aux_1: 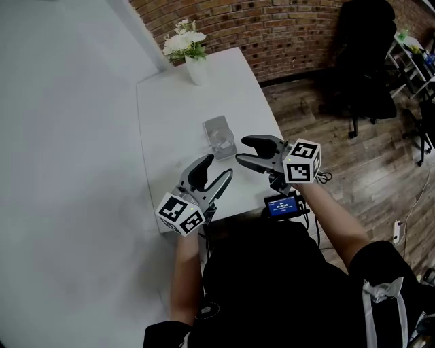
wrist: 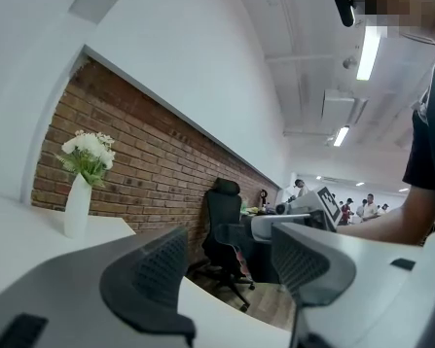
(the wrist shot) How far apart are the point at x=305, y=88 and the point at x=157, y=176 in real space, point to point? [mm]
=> I'd say 3022 millimeters.
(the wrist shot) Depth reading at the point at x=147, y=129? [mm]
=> 838 millimeters from the camera.
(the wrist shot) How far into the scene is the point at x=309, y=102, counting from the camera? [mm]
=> The point at x=309, y=102 sits about 2649 millimeters away.
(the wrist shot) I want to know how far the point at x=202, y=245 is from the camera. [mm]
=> Maybe 1318 millimeters.
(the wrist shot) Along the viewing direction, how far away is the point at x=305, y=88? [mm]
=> Maybe 2292 millimeters.
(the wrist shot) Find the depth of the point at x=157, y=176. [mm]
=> Roughly 972 millimeters.
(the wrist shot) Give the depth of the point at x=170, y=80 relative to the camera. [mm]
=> Depth: 734 millimeters.
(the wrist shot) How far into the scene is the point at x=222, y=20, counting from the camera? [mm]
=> Roughly 890 millimeters from the viewpoint.
